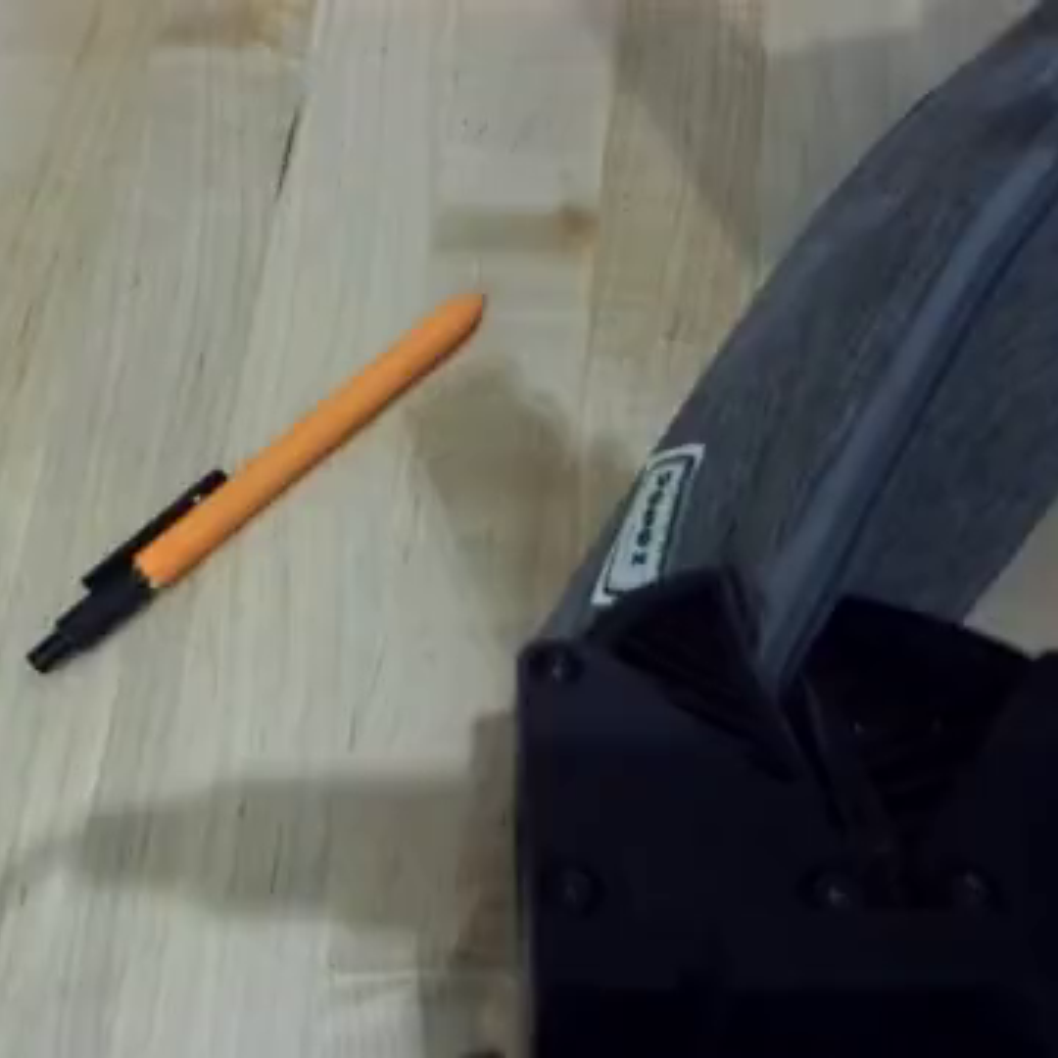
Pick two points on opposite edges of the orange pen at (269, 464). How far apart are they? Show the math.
Actual span ~ 14.5 cm
Edge pixels: (30, 662), (474, 295)
Span in pixels = sqrt((474 - 30)**2 + (662 - 295)**2) = 576 px
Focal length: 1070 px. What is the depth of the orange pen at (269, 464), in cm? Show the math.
Distance = focal length * actual span / span in pixels = 1070 * 14.5 / 576 = 26.9 cm
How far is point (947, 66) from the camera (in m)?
0.324
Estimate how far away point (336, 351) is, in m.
0.289
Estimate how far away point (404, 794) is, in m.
0.254
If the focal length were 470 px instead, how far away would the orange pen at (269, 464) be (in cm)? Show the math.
Distance = focal length * actual span / span in pixels = 470 * 14.5 / 576 = 11.8 cm
